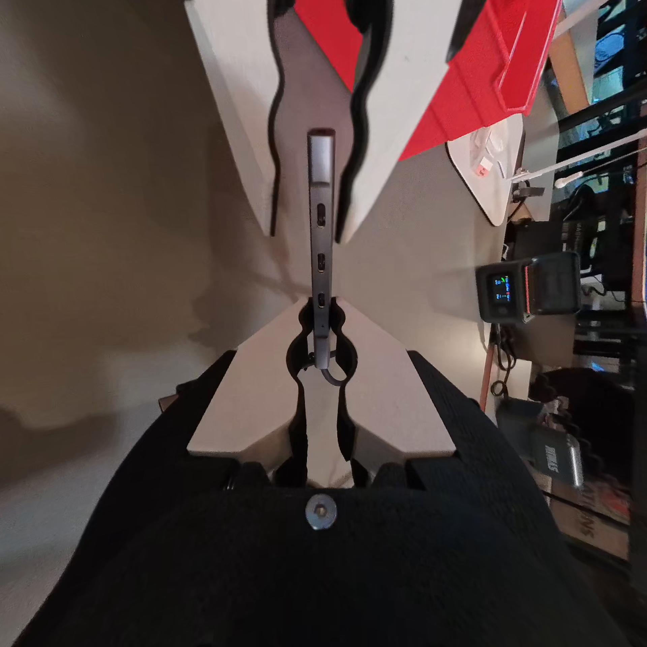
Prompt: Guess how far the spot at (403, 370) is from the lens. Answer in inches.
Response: 3.4

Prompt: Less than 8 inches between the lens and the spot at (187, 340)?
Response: yes

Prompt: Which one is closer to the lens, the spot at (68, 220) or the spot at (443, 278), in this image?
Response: spot at (68, 220)

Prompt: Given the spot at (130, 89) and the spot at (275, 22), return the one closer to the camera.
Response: spot at (130, 89)

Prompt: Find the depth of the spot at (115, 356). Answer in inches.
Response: 5.2

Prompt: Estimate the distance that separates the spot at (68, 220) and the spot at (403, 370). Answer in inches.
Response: 6.2

